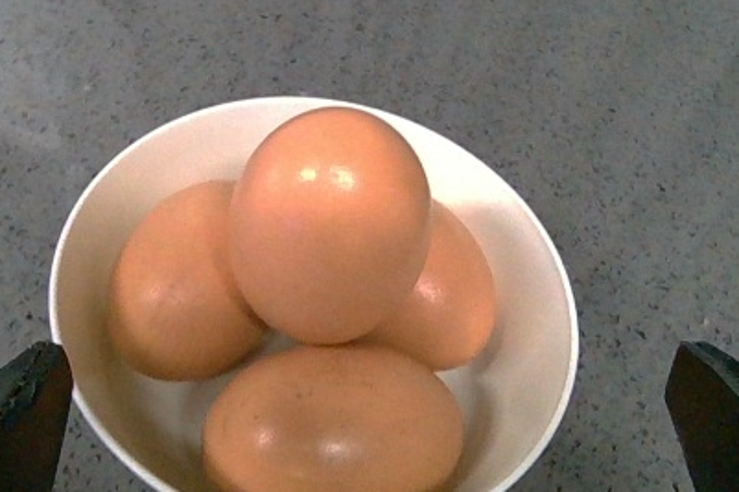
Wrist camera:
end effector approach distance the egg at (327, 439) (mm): 23
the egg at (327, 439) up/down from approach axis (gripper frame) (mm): down 40
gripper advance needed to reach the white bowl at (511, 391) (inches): 1.9
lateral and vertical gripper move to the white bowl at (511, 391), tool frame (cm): right 4.1 and down 5.3
